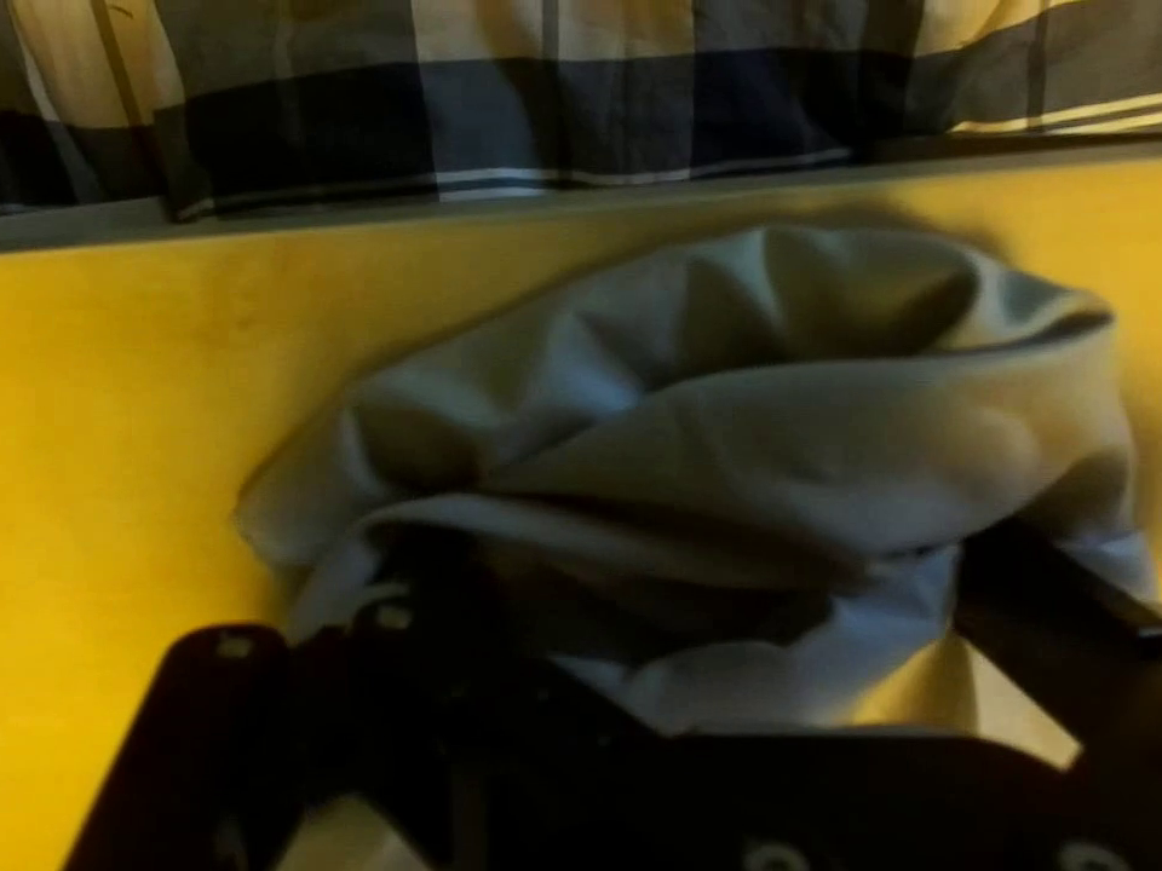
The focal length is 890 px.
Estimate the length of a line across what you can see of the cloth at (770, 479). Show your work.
True size ≈ 14.0 cm
Edges: (262, 556), (1127, 426)
Apparent size = √((1127 - 262)² + (556 - 426)²) = 875 px
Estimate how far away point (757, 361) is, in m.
0.139
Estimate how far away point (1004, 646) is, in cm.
14.3
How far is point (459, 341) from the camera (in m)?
0.145
